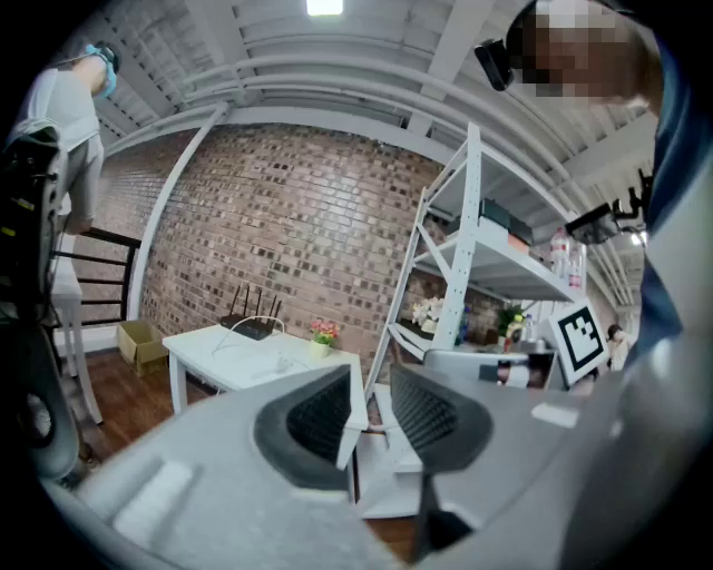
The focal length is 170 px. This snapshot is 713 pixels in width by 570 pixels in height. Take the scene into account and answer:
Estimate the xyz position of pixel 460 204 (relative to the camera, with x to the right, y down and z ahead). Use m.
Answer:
(0.617, -0.497, 0.898)

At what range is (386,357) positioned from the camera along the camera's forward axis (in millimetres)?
1017

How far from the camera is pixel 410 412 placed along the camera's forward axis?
0.08 metres

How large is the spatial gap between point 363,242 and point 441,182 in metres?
0.62

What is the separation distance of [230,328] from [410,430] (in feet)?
3.17

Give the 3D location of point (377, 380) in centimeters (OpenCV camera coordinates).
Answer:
(10.3, 62.9, 100.4)

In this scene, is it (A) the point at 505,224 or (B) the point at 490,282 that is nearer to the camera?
(A) the point at 505,224

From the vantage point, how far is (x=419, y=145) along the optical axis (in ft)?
3.55

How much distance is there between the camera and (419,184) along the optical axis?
3.589 ft

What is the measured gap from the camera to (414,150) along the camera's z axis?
1.08m

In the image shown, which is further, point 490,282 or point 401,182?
point 401,182

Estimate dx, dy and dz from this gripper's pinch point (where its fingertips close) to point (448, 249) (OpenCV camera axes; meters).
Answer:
(0.343, -0.191, 0.517)

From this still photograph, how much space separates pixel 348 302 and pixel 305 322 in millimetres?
294

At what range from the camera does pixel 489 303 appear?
110.0cm

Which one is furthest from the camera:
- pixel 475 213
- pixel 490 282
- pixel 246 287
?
pixel 246 287

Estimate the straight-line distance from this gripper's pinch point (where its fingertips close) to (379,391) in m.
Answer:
1.01

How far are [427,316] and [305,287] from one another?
2.355 feet

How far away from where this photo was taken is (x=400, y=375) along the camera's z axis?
95 mm

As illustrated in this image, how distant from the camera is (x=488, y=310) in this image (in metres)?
1.10

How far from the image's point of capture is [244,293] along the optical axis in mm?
979

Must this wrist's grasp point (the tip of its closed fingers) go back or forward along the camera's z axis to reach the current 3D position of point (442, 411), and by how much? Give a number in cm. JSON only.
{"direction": "back", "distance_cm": 5.5}

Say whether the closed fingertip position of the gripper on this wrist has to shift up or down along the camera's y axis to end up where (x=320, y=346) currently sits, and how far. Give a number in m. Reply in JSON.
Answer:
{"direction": "down", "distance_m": 0.265}

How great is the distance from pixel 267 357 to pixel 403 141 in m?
1.68

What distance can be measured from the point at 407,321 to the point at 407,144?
1.33m

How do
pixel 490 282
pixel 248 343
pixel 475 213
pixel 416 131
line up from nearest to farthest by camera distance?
pixel 475 213, pixel 248 343, pixel 490 282, pixel 416 131

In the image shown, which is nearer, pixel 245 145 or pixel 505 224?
pixel 505 224

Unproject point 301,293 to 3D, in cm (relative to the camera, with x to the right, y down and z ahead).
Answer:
(-37.3, 5.9, 100.9)
